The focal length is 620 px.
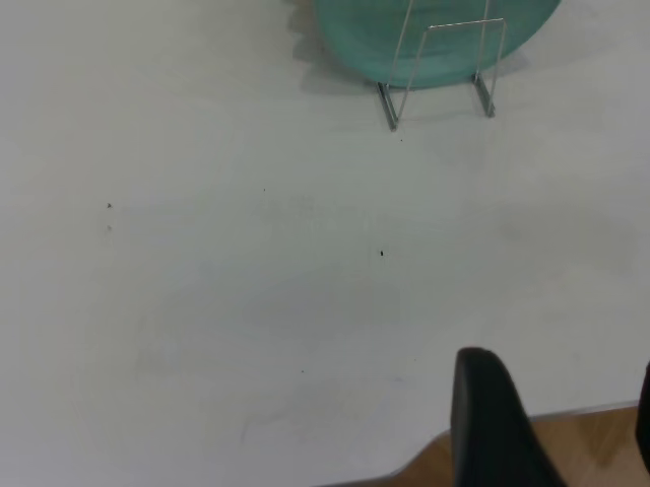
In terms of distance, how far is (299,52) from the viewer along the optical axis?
570 mm

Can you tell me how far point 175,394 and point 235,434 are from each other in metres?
0.05

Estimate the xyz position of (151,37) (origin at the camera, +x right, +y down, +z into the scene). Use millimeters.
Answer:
(-166, -198, 579)

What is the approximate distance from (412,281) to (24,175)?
1.067 ft

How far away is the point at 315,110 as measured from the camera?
0.54 m

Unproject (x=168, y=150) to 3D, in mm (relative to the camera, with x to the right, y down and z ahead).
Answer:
(-137, -84, 522)

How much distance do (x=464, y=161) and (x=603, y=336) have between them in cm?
17.2

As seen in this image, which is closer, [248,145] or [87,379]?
[87,379]

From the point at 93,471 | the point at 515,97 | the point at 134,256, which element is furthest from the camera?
the point at 515,97

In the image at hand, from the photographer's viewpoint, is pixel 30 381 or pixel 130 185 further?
pixel 130 185

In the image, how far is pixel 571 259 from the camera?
0.47m

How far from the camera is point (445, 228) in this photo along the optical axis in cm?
48.5

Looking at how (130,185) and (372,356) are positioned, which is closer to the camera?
(372,356)

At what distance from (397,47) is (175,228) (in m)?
0.23

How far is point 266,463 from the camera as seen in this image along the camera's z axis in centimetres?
40.7

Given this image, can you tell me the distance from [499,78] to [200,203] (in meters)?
0.28

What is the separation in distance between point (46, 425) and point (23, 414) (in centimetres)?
1.8

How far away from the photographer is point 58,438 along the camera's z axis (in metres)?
0.42

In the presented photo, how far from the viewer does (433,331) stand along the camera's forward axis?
1.466 ft

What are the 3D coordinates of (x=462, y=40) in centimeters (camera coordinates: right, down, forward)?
(10.7, -17.4, 51.4)

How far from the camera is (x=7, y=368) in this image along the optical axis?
438 mm

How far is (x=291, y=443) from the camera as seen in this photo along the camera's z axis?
1.353ft

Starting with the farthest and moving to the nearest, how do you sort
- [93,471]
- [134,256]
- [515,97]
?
[515,97] → [134,256] → [93,471]
